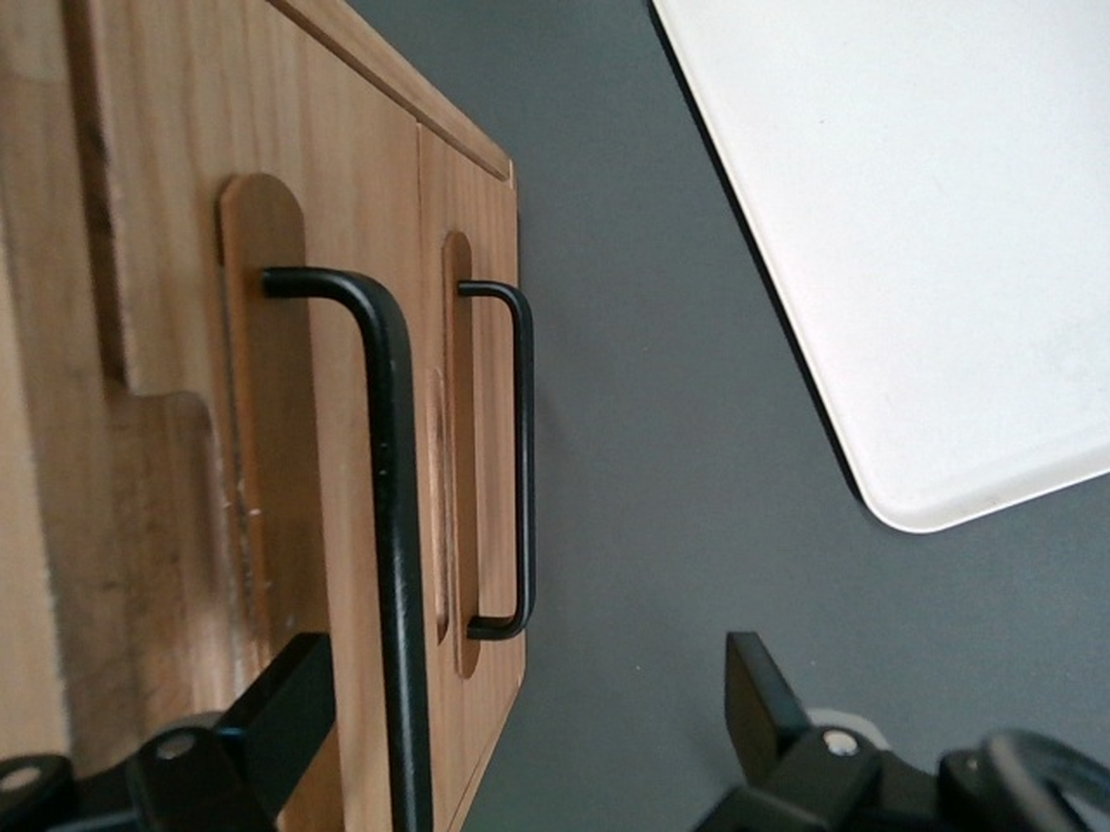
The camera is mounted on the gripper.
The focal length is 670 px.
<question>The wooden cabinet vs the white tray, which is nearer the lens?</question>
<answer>the wooden cabinet</answer>
